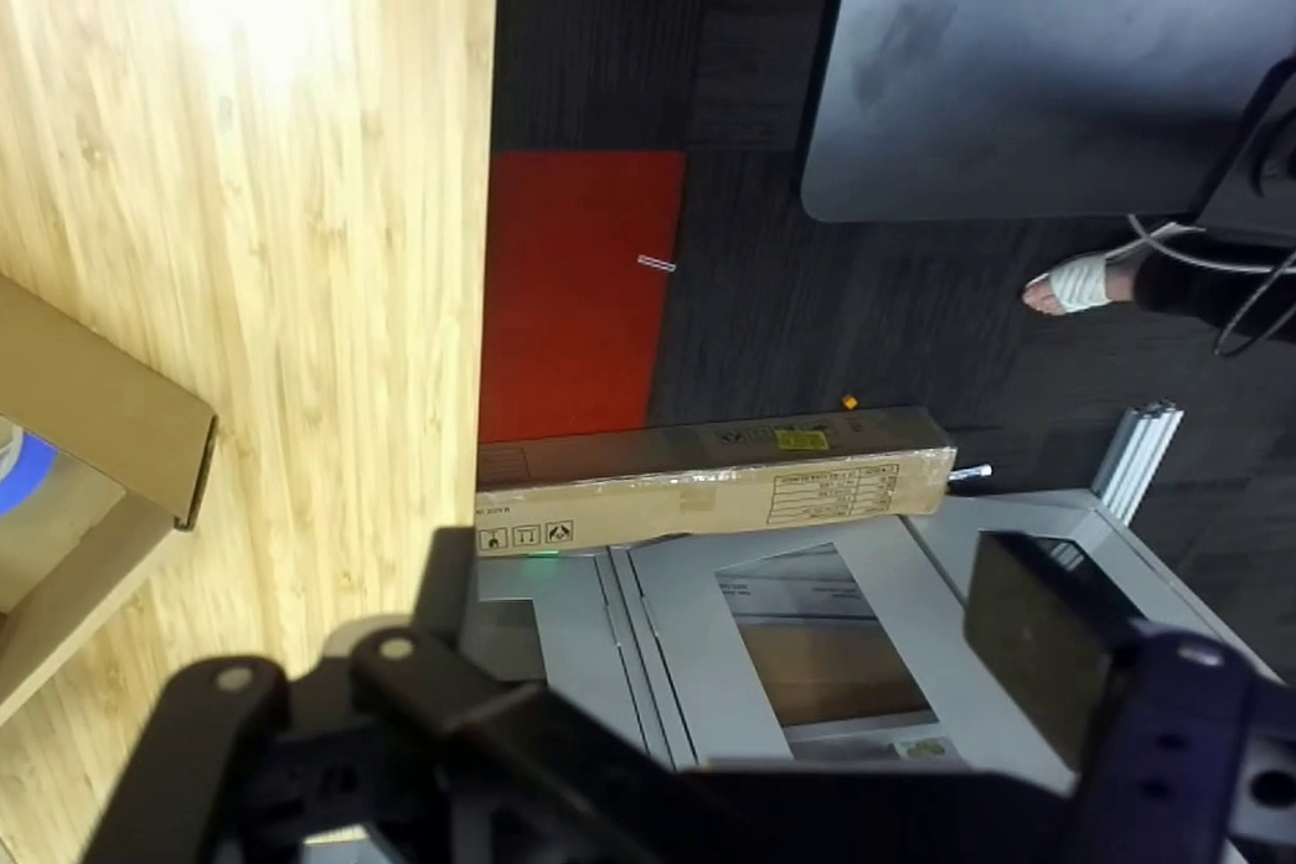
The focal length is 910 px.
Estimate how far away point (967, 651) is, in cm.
129.4
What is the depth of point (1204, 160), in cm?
47.2
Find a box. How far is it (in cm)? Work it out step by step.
Pixel: (838, 466)
Edge pixels: (709, 424), (720, 532)
Apparent size = sqrt((720 - 709)^2 + (532 - 424)^2) = 109 px
Physical size: about 17.6 cm
Depth = focal length * physical size / apparent size = 910 * 17.6 / 109 = 146.9 cm
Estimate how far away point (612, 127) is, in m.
1.166
